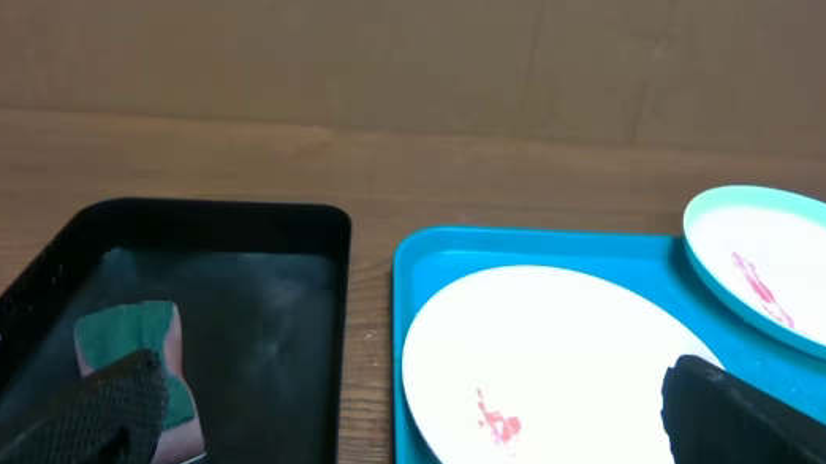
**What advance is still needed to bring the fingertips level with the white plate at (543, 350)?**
175 millimeters in the pointing direction.

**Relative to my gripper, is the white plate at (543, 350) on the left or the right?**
From what I can see, right.

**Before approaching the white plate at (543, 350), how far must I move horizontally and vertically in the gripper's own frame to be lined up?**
The gripper should go 80 millimeters right and 155 millimeters down.

